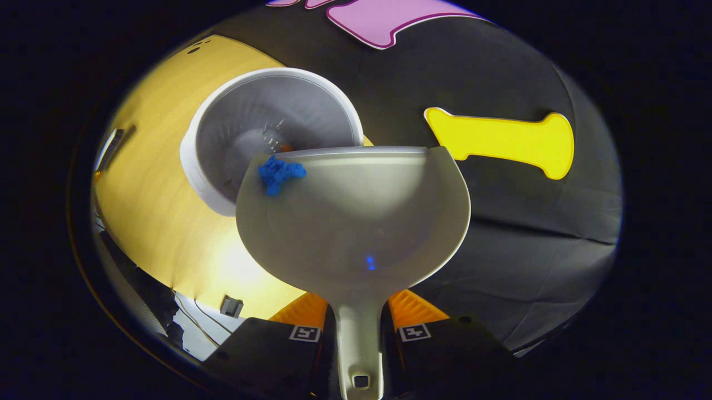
Of the pair the point at (346,314) and the point at (421,226), the one farther out is the point at (421,226).
The estimated depth of the dustpan seen at (356,222) from the camera is 0.17 metres.
In the depth comparison of the point at (431,261) and the blue paper wad seen at (280,173), the closer one is the point at (431,261).
The z-distance from the camera to the point at (284,198) is 0.17 metres.
Comparing the point at (226,230) and the point at (483,93), the smaller distance from the camera belongs to the point at (483,93).
